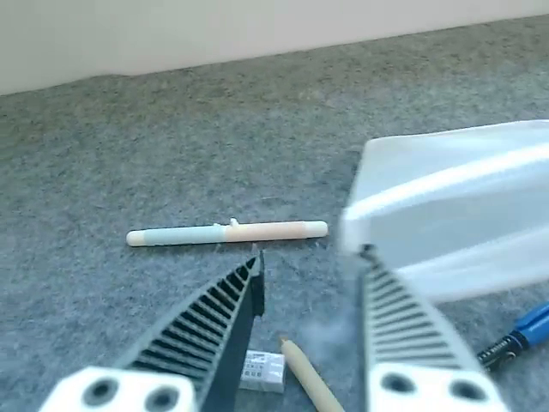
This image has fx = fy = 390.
Pixel 207,214 appears at a camera distance of 12 in.
A string stretched from the small white eraser @ 262,368 to pixel 368,142 would measure 8 in.
Relative to the camera, the small white eraser @ 262,368 sits at a depth of 8 in.
